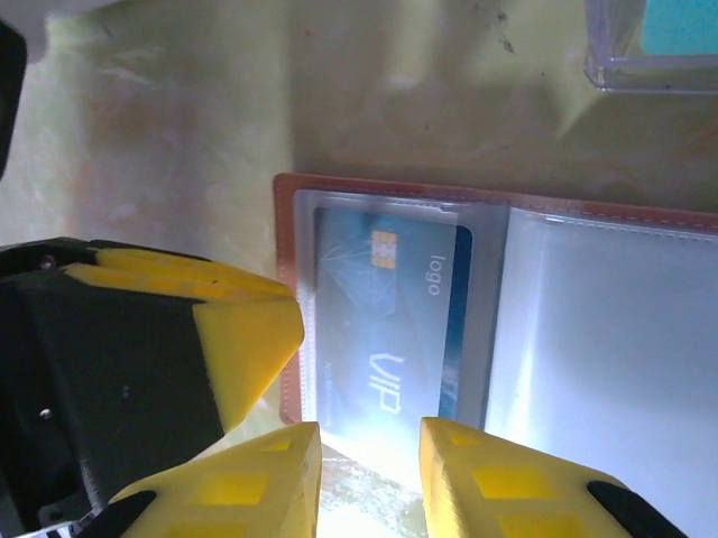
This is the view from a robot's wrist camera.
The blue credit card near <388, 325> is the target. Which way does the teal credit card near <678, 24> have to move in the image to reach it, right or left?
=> left
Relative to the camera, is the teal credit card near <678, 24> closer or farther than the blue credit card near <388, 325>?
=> closer
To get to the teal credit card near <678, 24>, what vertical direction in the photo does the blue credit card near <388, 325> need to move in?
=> up
